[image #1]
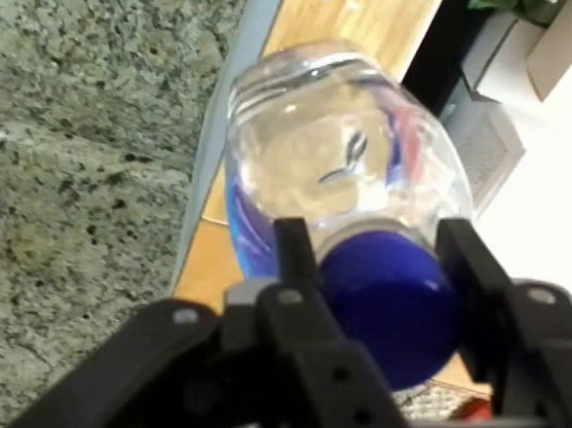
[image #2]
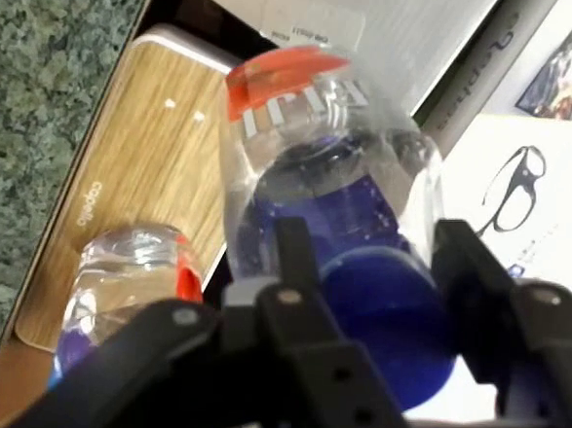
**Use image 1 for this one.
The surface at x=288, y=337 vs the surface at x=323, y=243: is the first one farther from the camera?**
No.

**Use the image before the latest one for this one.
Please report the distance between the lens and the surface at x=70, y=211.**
55.2 cm.

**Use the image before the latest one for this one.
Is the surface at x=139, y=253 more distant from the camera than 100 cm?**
No.

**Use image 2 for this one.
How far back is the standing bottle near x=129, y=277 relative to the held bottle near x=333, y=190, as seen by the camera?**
16.5 cm.

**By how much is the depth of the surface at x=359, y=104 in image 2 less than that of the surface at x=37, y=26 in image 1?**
37.1 cm.

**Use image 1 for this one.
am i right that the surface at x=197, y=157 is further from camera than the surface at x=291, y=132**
Yes.

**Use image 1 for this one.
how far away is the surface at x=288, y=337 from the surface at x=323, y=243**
5.0 cm.

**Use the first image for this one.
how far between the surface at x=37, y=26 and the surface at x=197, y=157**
17.7 cm.

